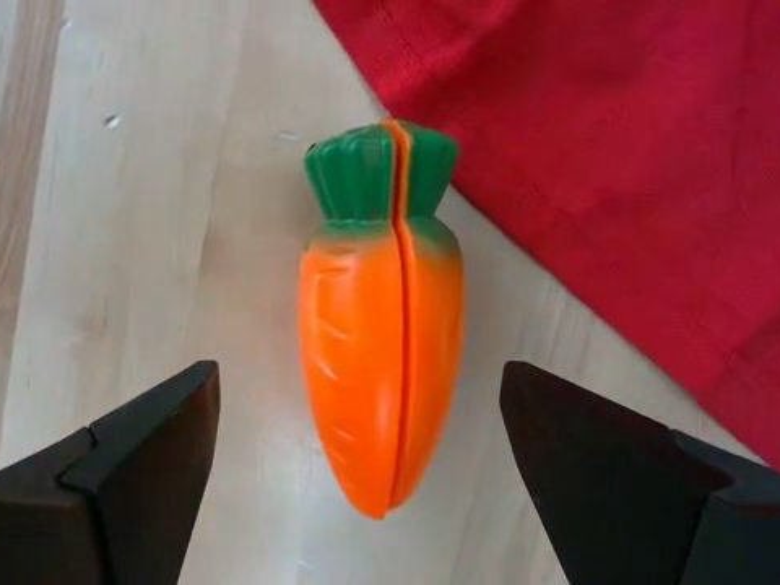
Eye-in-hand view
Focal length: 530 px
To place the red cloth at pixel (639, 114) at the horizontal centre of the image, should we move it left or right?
left
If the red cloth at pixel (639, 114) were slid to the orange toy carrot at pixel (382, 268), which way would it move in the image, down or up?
down
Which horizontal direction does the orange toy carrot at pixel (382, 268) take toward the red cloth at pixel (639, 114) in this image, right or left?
right
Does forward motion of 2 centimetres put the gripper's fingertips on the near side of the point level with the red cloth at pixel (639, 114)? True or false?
true
